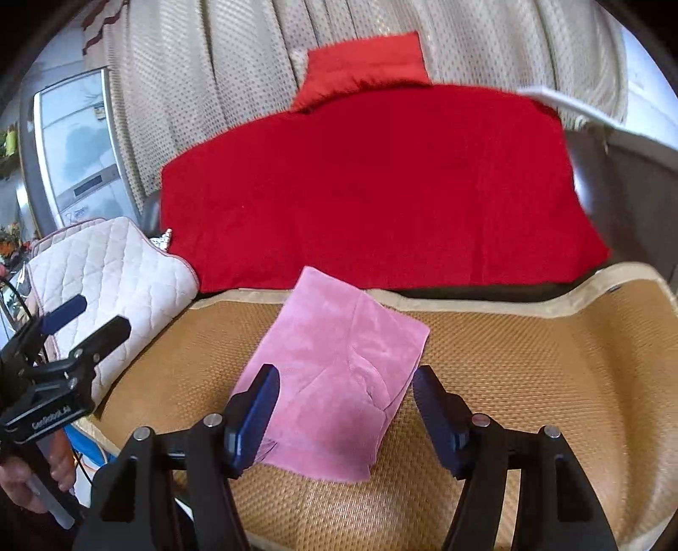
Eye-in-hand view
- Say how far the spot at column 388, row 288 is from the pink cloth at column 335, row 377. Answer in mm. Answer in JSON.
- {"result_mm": 312}
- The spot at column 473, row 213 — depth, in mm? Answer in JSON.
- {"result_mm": 486}
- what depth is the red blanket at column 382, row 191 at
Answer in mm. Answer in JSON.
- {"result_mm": 550}
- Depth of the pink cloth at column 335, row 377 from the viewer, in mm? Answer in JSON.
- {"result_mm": 292}
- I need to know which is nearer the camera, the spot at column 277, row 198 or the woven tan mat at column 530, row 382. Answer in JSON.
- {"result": "woven tan mat at column 530, row 382"}
